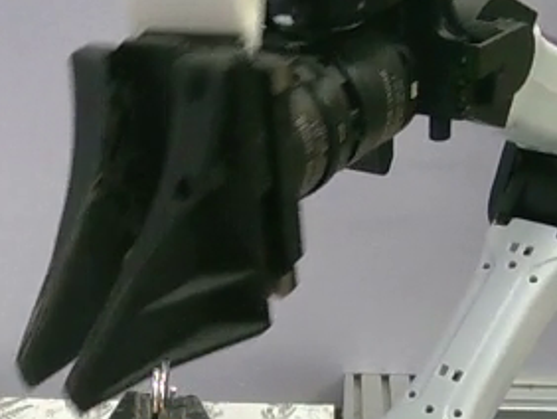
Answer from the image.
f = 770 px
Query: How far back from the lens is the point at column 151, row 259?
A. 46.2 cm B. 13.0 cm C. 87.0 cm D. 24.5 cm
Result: D
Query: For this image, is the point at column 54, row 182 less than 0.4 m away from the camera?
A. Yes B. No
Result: B
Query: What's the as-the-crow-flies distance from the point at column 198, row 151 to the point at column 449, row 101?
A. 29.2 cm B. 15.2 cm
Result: B
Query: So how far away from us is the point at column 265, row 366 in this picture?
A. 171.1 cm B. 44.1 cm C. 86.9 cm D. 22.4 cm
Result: C
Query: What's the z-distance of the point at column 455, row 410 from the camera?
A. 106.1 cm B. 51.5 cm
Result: B
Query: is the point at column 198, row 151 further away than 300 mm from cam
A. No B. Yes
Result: A
